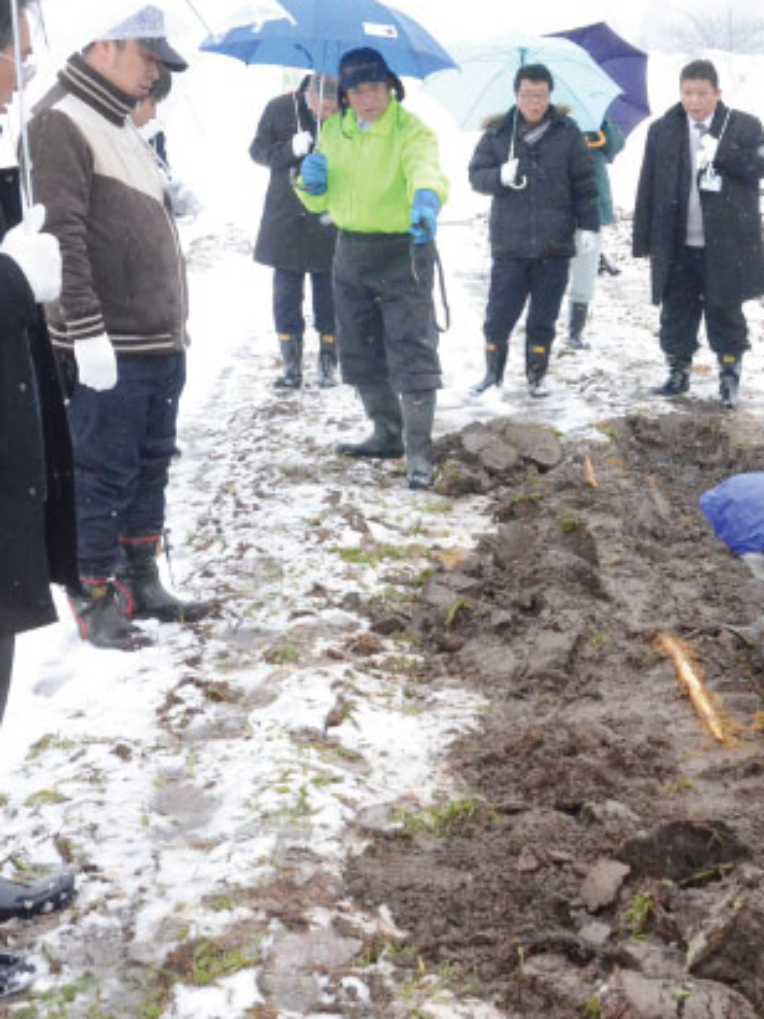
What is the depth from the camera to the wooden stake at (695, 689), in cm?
396.1
